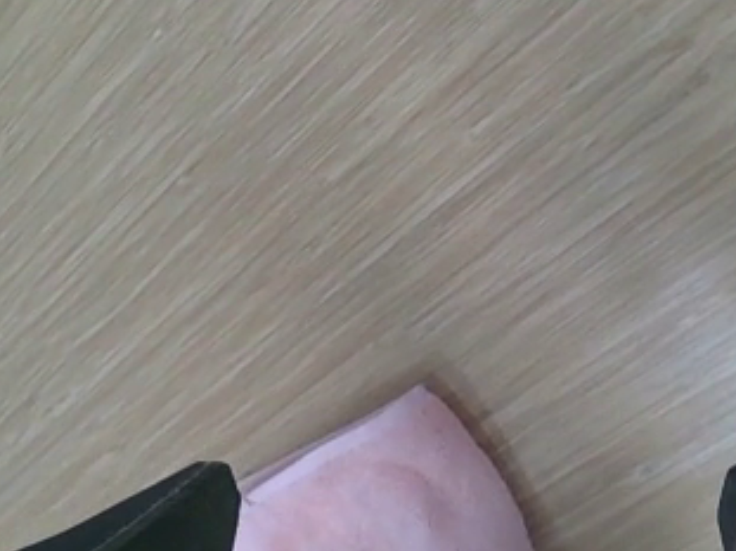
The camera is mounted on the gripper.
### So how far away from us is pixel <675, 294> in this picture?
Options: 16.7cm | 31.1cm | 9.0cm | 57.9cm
31.1cm

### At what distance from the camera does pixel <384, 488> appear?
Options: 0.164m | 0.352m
0.352m

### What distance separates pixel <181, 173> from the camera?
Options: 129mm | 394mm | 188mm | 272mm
394mm

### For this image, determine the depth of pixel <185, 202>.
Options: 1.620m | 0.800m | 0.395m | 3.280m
0.395m

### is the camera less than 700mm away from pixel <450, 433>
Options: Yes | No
Yes

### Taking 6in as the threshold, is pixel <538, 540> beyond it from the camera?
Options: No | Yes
Yes

